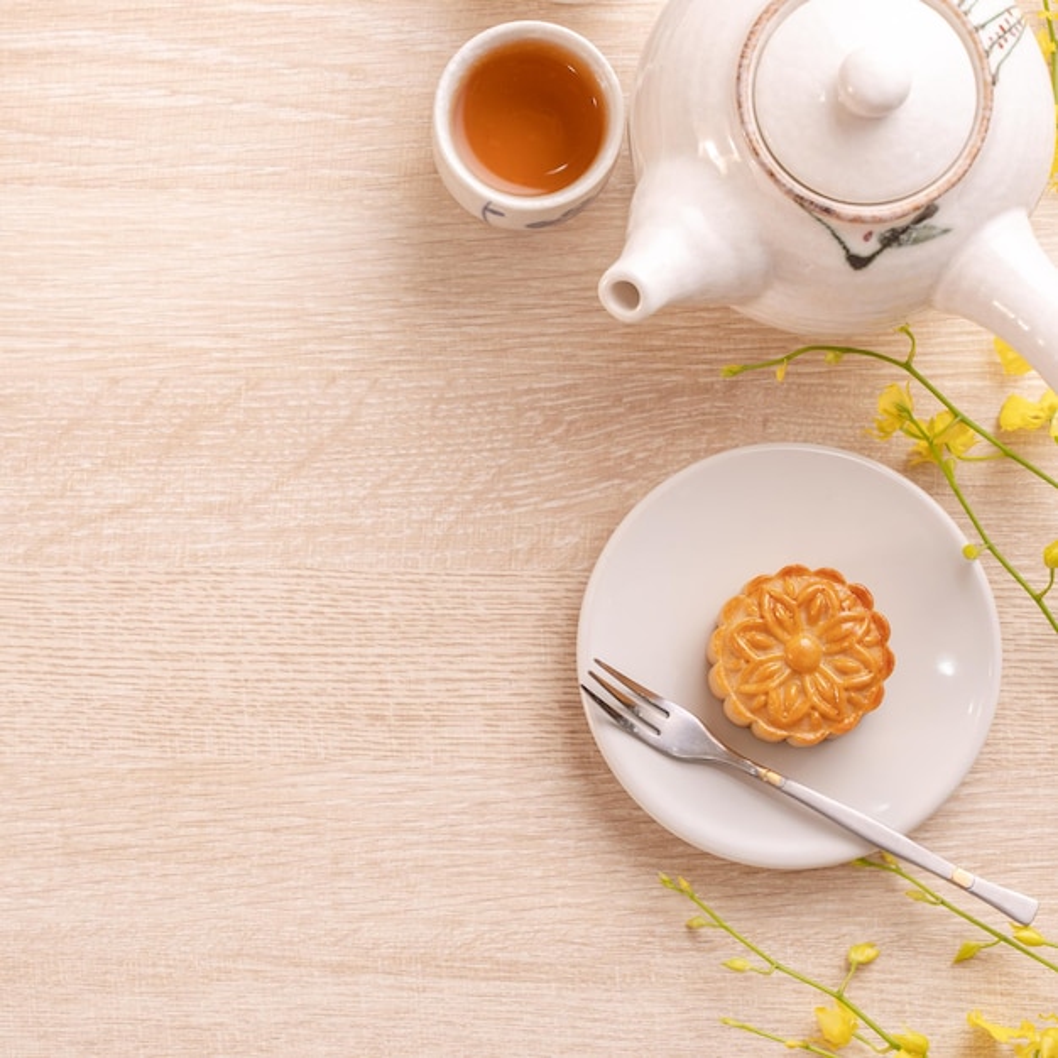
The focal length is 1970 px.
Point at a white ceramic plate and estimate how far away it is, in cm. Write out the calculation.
Position in the image: (769, 536)
Endpoints: (678, 475), (918, 823)
Apparent size = sqrt((918 - 678)**2 + (823 - 475)**2) = 423 px
Actual size ~ 12.4 cm
Depth = focal length * actual size / apparent size = 1970 * 12.4 / 423 = 57.7 cm
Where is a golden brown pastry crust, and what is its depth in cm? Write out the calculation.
Position in the image: (800, 656)
Endpoints: (710, 687), (888, 624)
Apparent size = sqrt((888 - 710)**2 + (687 - 624)**2) = 189 px
Actual size ~ 5.4 cm
Depth = focal length * actual size / apparent size = 1970 * 5.4 / 189 = 56.3 cm
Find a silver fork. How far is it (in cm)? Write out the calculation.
Position in the image: (710, 749)
Endpoints: (582, 685), (1035, 915)
Apparent size = sqrt((1035 - 582)**2 + (915 - 685)**2) = 508 px
Actual size ~ 14.7 cm
Depth = focal length * actual size / apparent size = 1970 * 14.7 / 508 = 57.0 cm
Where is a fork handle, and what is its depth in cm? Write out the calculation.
Position in the image: (905, 847)
Endpoints: (759, 769), (1033, 915)
Apparent size = sqrt((1033 - 759)**2 + (915 - 769)**2) = 310 px
Actual size ~ 8.9 cm
Depth = focal length * actual size / apparent size = 1970 * 8.9 / 310 = 56.6 cm
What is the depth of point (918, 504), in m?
0.58
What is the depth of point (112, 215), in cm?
58.5
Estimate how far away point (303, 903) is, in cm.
58.5
